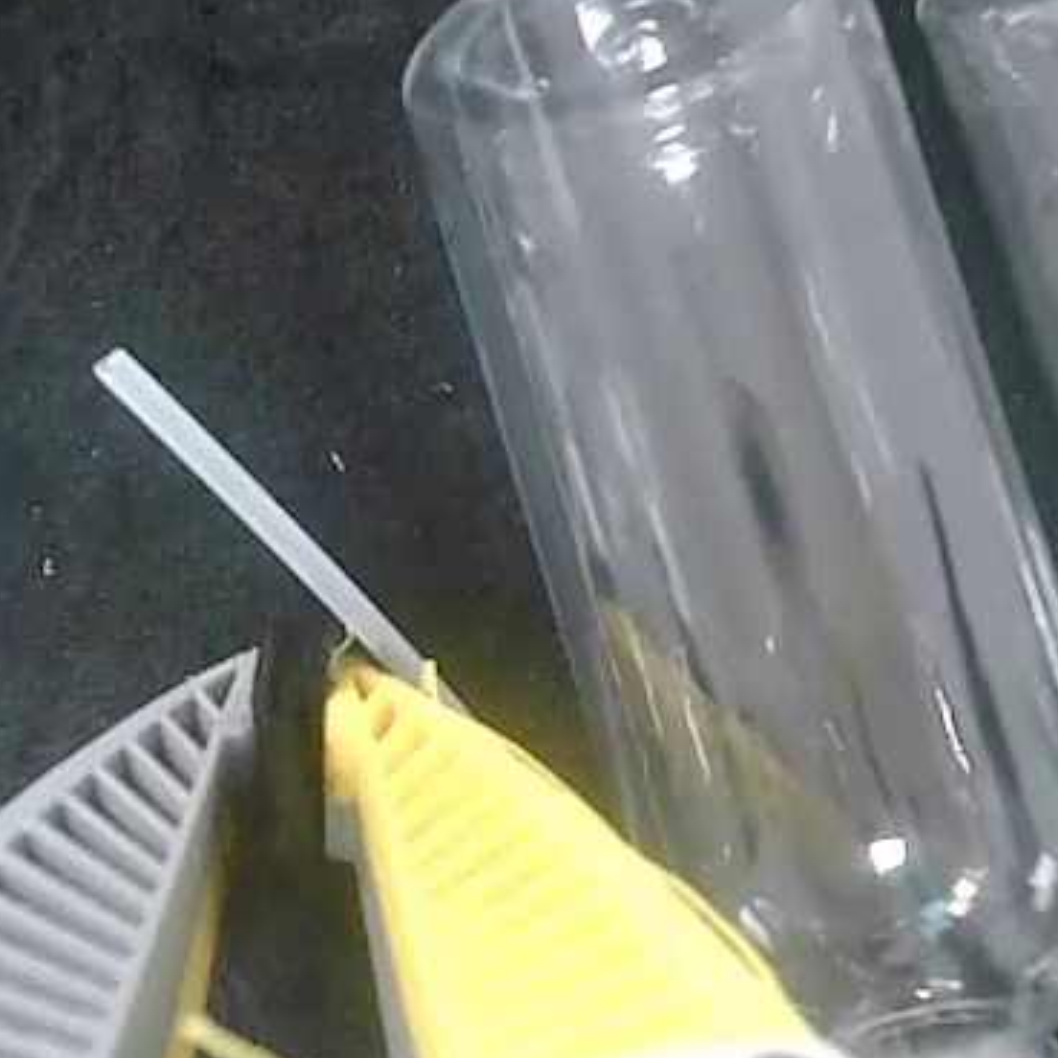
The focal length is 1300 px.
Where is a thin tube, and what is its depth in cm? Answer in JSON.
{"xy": [254, 507], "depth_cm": 14.2}
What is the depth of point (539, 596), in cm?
14.1
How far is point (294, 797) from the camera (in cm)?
13.9
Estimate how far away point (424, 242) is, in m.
0.146
